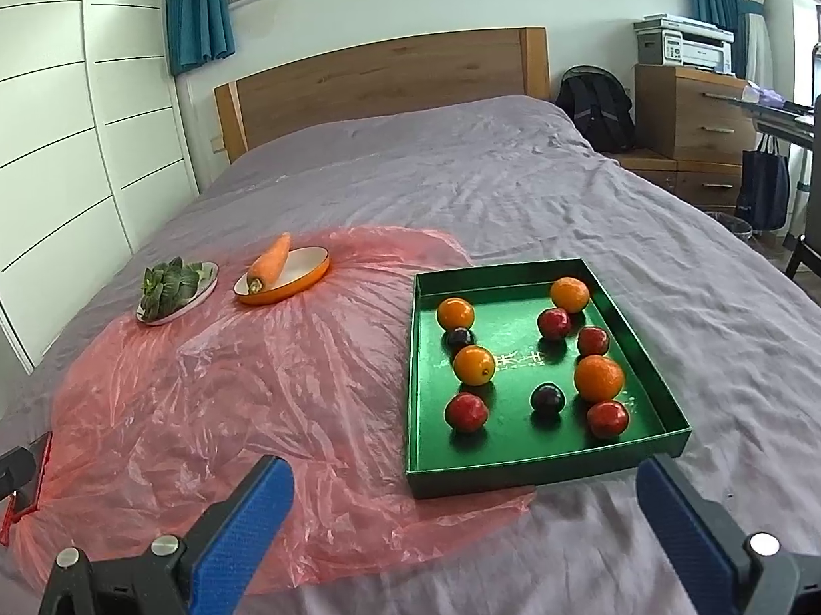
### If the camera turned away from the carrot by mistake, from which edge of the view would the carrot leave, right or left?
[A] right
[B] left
B

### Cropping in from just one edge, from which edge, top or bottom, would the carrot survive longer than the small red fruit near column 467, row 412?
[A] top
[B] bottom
B

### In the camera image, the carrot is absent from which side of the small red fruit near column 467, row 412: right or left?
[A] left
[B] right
B

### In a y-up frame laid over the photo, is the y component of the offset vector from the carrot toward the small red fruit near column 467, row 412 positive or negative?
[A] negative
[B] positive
A

